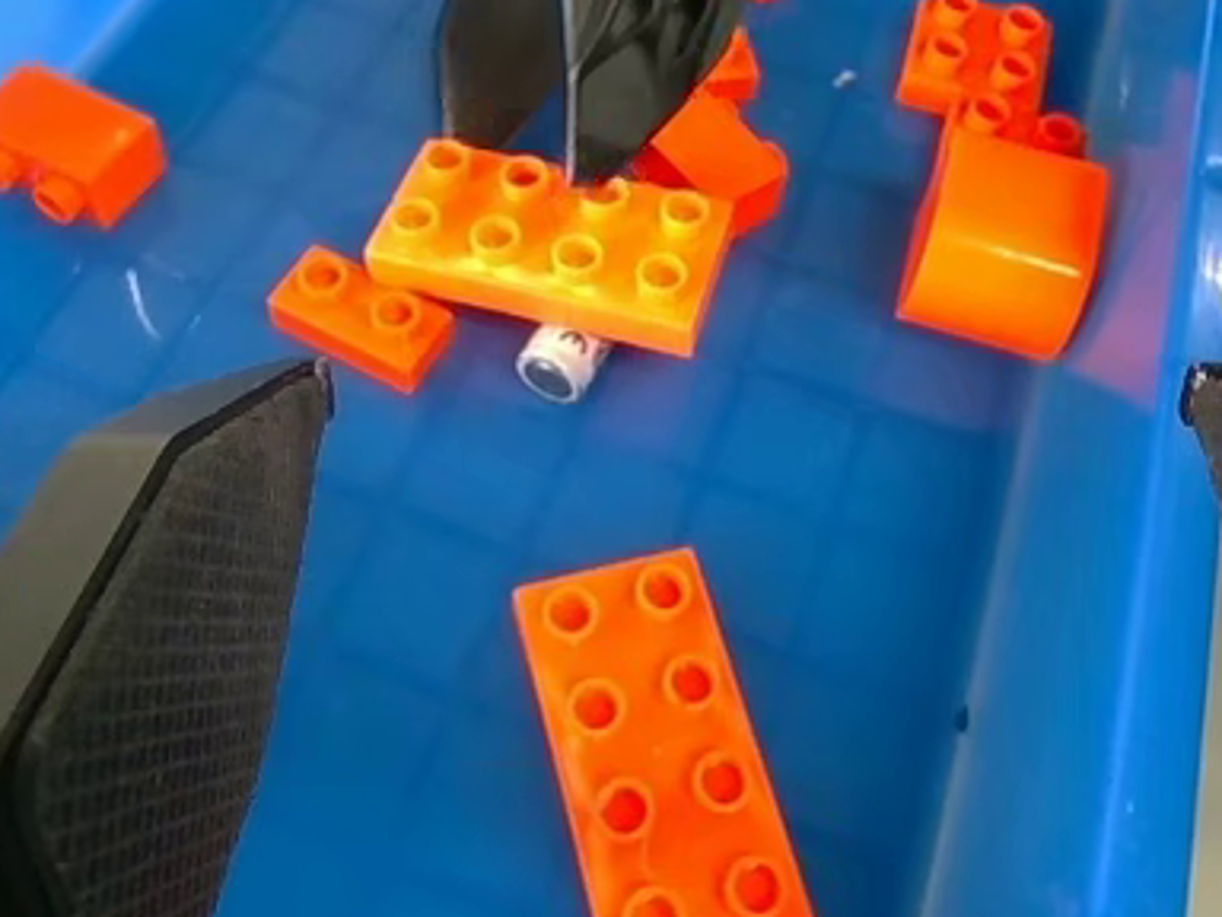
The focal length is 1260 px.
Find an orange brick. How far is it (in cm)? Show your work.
Position in the image: (685, 851)
Edges: (562, 794), (751, 736)
Size in the image = √((751 - 562)² + (794 - 736)²) = 198 px
Physical size ≈ 2.9 cm
Depth = focal length × physical size / size in the image = 1260 × 2.9 / 198 = 18.5 cm
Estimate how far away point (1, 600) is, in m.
0.064
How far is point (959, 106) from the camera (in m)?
0.268
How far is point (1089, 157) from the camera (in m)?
0.258
